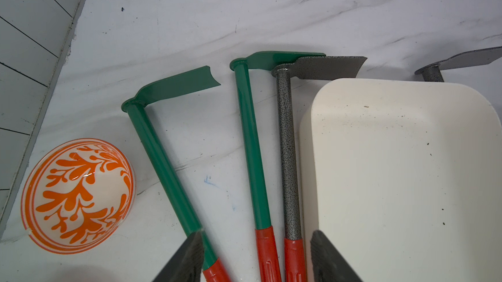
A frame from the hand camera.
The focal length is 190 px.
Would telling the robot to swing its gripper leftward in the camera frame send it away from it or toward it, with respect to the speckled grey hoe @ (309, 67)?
away from it

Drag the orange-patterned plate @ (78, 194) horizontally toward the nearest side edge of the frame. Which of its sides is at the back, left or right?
right

